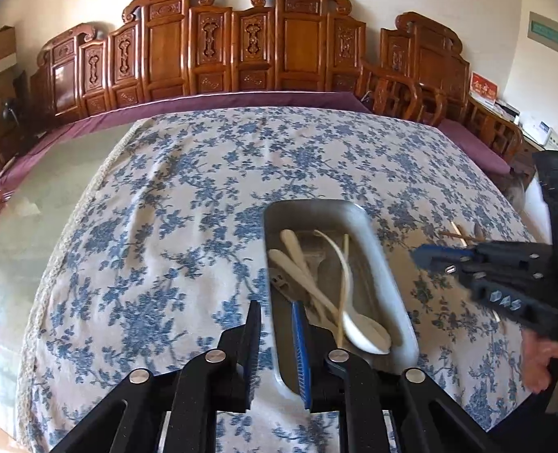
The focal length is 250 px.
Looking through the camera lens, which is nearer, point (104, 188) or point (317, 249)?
point (317, 249)

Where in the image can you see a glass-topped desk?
[13, 213]

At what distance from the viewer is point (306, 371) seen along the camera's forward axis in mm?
73

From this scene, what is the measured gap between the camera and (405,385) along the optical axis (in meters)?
0.058

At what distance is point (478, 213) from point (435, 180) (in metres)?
0.122

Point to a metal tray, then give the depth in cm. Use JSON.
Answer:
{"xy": [371, 254], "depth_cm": 27.1}

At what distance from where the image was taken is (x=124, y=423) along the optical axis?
4.0 centimetres

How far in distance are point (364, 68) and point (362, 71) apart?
26 millimetres

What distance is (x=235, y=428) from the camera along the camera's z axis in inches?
6.52

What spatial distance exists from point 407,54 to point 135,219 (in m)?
1.598

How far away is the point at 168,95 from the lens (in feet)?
3.700

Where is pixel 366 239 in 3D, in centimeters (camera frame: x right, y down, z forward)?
(10.3, 1.4, 28.3)

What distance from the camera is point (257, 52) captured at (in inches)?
42.10

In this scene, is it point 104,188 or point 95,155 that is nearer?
point 104,188

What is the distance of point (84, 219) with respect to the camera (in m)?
0.332

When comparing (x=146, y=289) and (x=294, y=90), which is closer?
(x=146, y=289)

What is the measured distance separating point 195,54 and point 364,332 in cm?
139.8

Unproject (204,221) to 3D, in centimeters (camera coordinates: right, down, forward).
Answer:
(-10.3, -0.8, 33.9)

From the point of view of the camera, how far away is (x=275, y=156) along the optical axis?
46.4 centimetres
